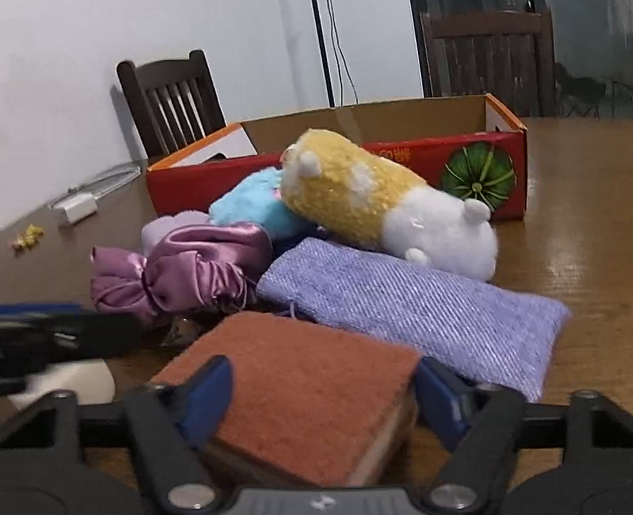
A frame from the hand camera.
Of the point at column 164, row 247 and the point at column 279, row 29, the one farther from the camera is the point at column 279, row 29.
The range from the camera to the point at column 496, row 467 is 6.3 cm.
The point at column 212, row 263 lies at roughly 22.8 cm from the camera.
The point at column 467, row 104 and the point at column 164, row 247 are 40.1 cm apart.
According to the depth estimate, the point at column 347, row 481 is 12.2 cm from the camera.
